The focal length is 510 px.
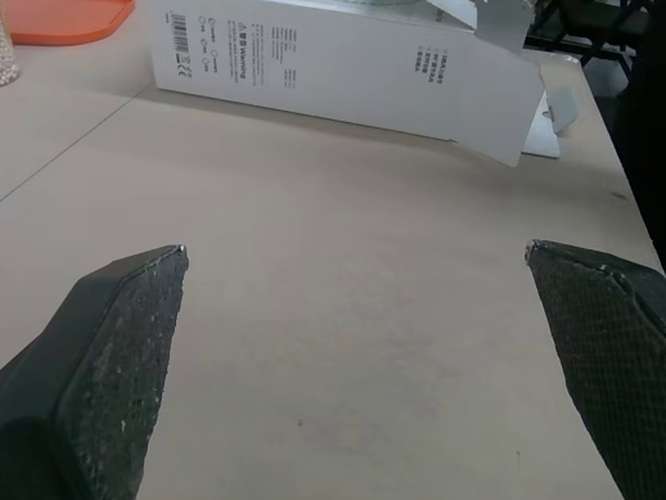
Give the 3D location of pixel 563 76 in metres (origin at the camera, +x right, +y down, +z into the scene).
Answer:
(0.249, -0.187, 0.532)

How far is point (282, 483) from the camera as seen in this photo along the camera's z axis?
184 mm

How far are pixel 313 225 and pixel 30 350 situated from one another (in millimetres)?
236

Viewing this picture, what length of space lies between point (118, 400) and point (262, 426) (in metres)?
0.14

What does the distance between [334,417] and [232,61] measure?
28.4cm

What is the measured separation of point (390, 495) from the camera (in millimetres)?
185

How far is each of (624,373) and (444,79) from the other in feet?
1.06

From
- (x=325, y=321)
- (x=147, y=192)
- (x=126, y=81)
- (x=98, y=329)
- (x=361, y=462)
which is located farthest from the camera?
(x=126, y=81)

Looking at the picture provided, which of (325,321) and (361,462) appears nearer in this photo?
(361,462)

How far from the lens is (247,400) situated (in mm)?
208

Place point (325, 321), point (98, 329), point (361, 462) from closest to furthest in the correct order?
1. point (98, 329)
2. point (361, 462)
3. point (325, 321)

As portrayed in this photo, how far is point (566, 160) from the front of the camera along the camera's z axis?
387mm

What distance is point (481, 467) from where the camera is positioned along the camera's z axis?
0.641ft

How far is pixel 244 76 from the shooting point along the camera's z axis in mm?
384

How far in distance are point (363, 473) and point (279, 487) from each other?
0.102 ft

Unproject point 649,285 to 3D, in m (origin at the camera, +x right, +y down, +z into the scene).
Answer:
(0.046, 0.005, 0.073)

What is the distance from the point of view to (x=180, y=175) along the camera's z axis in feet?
1.06

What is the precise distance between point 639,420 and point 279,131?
1.099 ft

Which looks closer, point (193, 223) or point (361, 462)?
point (361, 462)

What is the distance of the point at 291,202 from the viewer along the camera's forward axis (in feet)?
1.02

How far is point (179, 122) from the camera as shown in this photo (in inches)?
14.59

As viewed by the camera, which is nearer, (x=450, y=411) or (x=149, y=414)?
(x=149, y=414)

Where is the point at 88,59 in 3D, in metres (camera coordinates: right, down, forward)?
(-0.218, -0.169, 0.439)
